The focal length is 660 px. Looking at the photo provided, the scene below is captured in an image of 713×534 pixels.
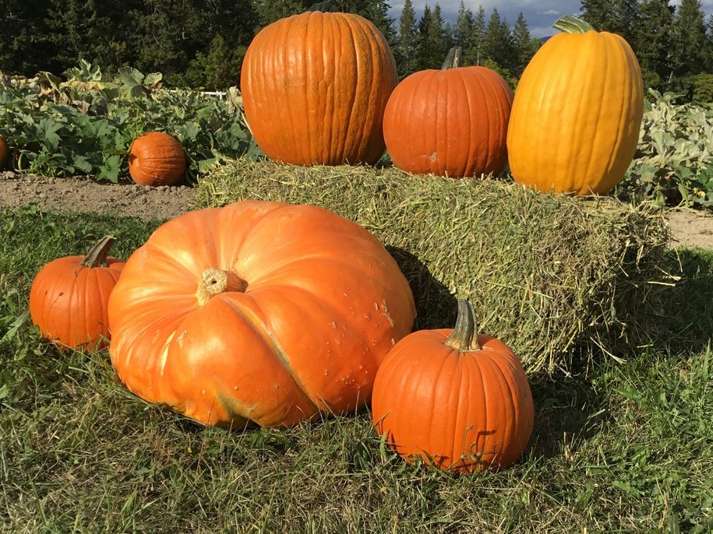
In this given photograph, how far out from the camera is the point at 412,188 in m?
3.34

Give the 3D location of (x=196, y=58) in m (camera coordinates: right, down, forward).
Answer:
(-9.28, -12.11, 38.13)

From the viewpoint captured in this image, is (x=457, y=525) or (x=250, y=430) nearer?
(x=457, y=525)

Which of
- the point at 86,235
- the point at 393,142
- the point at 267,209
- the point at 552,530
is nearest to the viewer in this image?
the point at 552,530

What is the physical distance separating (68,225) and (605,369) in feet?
13.0

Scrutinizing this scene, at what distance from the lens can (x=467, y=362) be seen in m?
2.37

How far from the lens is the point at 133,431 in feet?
8.35

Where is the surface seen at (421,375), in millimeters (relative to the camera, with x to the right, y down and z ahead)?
(230, 383, 2356)

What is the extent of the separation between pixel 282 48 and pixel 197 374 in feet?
6.77

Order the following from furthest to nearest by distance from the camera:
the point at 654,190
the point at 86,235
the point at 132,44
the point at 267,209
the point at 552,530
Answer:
the point at 132,44 → the point at 654,190 → the point at 86,235 → the point at 267,209 → the point at 552,530

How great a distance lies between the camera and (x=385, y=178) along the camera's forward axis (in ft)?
11.4

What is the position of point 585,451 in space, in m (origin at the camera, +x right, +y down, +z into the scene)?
(0.87, 0.70, 2.55)

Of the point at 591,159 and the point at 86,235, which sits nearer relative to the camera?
the point at 591,159

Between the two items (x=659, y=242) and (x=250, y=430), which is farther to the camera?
(x=659, y=242)

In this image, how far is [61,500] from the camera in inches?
83.9

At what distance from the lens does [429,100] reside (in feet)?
10.9

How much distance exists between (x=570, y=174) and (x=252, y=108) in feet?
6.17

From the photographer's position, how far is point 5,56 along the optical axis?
122ft

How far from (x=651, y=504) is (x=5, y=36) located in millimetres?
44648

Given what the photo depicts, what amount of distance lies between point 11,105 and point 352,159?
5881 millimetres

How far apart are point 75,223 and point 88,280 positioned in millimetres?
2270

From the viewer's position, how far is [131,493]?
2.16 metres

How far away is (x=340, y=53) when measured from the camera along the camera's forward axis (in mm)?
3632
